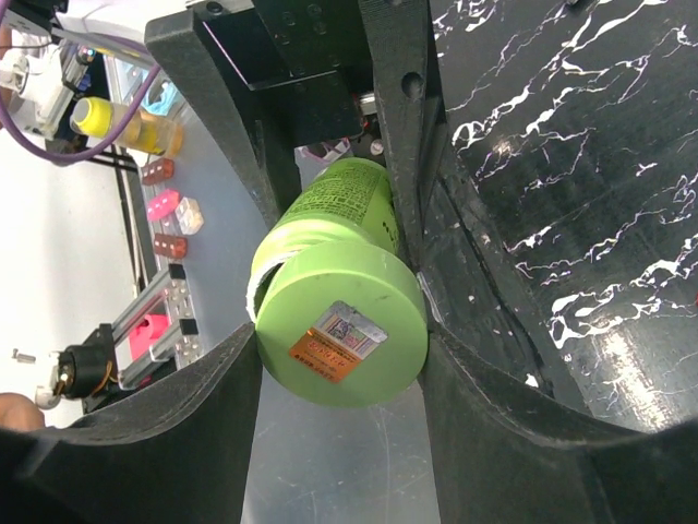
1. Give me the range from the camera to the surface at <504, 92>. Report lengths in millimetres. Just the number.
472
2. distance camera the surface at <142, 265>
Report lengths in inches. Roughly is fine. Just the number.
104
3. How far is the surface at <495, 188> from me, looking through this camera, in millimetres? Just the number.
469
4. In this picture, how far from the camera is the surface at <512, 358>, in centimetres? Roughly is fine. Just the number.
45
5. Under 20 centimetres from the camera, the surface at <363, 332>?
Yes
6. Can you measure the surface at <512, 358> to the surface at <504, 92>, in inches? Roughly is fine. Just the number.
10
